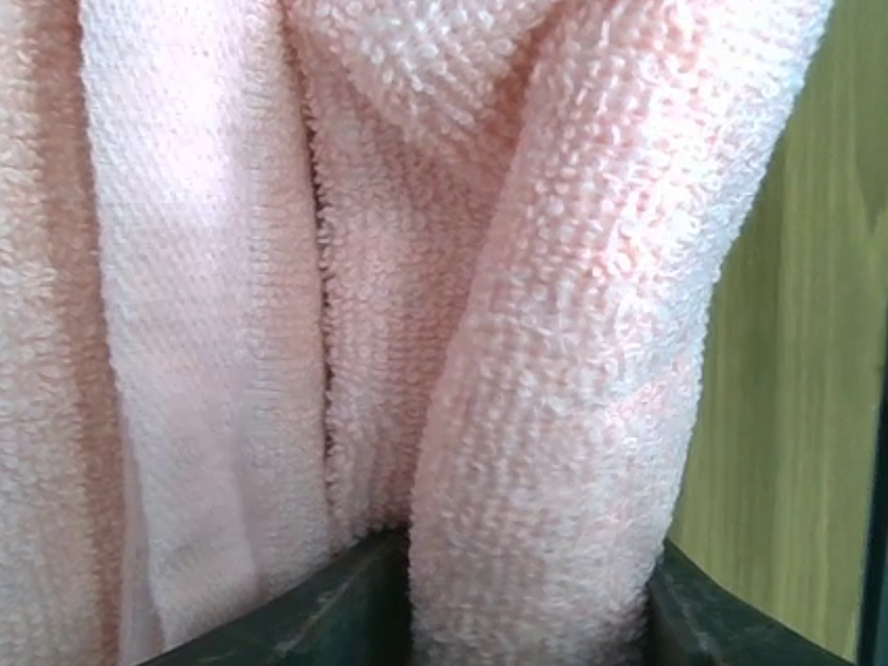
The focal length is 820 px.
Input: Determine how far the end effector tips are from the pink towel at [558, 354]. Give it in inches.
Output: 2.2
